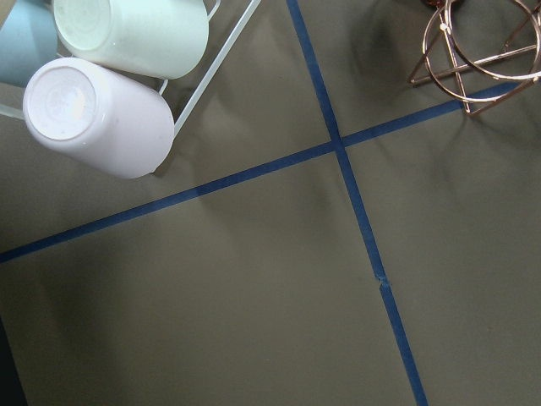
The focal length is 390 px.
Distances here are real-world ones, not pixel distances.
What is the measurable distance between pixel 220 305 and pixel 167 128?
185mm

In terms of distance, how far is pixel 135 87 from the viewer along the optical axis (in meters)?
0.264

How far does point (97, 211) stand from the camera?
404 millimetres

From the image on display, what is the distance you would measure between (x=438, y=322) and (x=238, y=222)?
0.684 ft

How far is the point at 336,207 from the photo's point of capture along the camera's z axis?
1.223ft

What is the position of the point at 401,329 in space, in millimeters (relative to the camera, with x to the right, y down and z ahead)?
(122, 116, 367)

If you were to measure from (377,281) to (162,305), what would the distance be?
0.699ft

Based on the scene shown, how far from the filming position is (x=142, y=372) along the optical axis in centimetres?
40.1

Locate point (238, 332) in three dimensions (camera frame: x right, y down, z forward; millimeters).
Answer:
(-32, 126, 387)

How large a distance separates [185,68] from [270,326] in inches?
9.66

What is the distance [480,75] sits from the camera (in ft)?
1.161

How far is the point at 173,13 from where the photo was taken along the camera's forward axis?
260 mm

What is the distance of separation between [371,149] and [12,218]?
379 millimetres

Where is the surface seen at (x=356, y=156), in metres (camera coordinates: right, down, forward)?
(0.080, -0.045, 0.370)

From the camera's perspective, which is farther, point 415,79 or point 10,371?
point 10,371

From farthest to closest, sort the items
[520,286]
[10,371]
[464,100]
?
[10,371], [520,286], [464,100]

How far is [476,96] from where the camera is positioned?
35.5 centimetres

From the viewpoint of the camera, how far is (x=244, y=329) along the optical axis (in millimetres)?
386

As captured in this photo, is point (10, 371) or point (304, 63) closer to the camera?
point (304, 63)

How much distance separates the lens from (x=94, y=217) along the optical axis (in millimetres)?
405

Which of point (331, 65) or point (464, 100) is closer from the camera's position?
point (464, 100)

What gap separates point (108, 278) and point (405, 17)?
385 millimetres

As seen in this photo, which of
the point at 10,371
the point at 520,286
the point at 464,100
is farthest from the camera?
the point at 10,371
